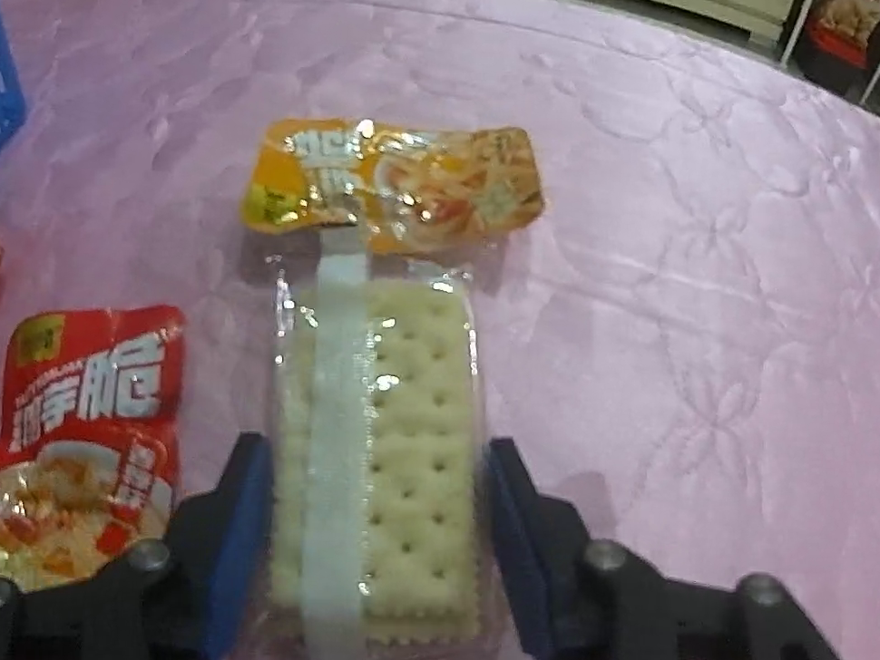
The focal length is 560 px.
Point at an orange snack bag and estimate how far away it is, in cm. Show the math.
Pixel: (400, 191)
Endpoints: (248, 180), (543, 197)
Apparent span = √((543 - 248)² + (197 - 180)²) = 295 px
Physical span ≈ 8.7 cm
Depth = focal length × physical span / apparent span = 560 × 8.7 / 295 = 16.5 cm
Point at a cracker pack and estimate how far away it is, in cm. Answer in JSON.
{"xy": [381, 445], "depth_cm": 11.8}
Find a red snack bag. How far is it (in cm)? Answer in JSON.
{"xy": [74, 454], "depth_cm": 11.9}
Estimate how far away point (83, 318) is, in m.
0.142
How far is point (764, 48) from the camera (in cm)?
105.3
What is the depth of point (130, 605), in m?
0.064
